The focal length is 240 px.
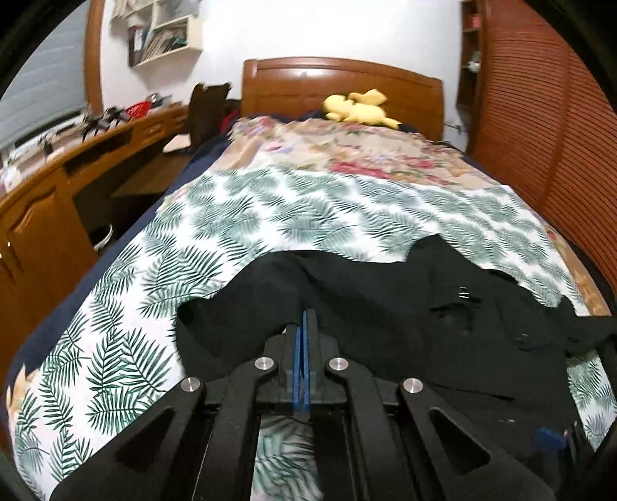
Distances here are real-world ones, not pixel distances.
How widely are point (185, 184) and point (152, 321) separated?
0.524 metres

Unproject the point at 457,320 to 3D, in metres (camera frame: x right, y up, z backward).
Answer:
(0.224, -0.088, -0.285)

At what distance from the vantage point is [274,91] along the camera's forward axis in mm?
1198

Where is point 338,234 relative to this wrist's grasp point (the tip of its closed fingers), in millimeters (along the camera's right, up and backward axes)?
(66, 82, -309)

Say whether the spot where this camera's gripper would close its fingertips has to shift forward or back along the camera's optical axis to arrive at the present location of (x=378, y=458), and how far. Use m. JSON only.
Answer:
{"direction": "back", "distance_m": 0.087}

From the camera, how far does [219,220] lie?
0.471m

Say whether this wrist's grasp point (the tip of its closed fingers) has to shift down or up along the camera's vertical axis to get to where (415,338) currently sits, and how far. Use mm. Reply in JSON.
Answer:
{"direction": "down", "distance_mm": 62}

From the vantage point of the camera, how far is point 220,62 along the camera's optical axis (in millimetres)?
1101

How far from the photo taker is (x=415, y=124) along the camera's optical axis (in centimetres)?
126.2

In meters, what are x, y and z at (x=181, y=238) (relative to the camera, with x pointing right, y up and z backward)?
(-0.238, 0.042, -0.426)

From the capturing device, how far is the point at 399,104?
1.197 m

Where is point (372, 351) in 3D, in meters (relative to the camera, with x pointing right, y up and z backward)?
(0.075, -0.099, -0.237)

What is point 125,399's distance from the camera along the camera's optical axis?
0.185 metres

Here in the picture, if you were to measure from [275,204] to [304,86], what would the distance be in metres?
1.148

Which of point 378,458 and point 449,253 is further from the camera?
point 449,253

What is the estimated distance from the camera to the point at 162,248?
0.401m

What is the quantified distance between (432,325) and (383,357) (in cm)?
9.8

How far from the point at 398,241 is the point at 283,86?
51.55 inches

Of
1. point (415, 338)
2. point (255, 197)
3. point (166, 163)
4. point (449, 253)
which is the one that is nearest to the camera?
point (415, 338)

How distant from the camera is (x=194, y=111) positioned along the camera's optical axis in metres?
0.746

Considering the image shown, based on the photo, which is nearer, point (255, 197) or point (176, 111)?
point (255, 197)

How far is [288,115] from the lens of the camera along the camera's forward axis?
1.266 metres

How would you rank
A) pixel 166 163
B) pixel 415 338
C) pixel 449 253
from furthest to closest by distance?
pixel 166 163, pixel 449 253, pixel 415 338

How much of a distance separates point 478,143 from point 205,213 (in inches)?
59.08

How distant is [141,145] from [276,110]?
819 millimetres

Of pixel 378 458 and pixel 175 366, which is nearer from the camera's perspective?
pixel 378 458

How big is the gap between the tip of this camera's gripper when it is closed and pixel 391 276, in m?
0.240
